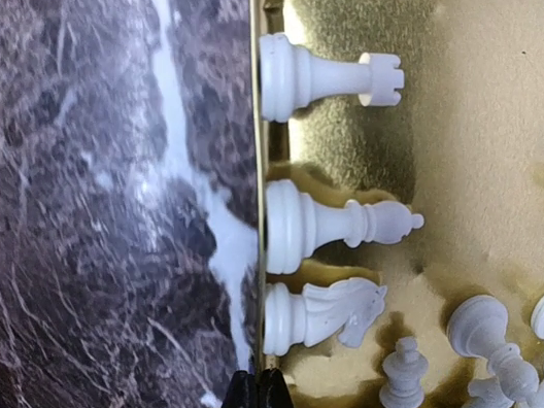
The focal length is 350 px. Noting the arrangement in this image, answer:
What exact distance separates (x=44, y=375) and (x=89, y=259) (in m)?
0.06

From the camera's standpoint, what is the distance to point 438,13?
0.228ft

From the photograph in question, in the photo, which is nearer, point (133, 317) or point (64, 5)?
point (64, 5)

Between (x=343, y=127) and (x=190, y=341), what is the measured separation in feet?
0.24

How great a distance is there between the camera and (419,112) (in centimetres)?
7.6

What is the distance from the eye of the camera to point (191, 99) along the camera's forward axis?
0.08 metres

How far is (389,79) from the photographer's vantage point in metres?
0.07

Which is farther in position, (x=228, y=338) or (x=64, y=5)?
(x=228, y=338)

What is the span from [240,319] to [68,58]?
8.4 centimetres

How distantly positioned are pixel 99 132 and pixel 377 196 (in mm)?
70

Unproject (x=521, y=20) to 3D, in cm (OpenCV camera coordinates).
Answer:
(6.8, -4.9, 7.0)

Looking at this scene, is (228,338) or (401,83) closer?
(401,83)

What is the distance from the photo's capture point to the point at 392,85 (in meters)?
0.07

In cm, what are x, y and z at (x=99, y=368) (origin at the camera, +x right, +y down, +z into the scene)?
(-5.8, 5.6, 10.1)

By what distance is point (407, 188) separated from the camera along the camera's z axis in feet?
0.26

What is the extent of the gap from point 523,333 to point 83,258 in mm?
143

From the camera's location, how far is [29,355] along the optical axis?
0.10 metres

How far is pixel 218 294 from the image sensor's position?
3.64 inches

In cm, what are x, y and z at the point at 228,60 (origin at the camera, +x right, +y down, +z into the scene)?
(-1.0, -3.3, 7.6)

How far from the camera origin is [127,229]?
8.7 cm

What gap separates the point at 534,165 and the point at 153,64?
0.341 ft
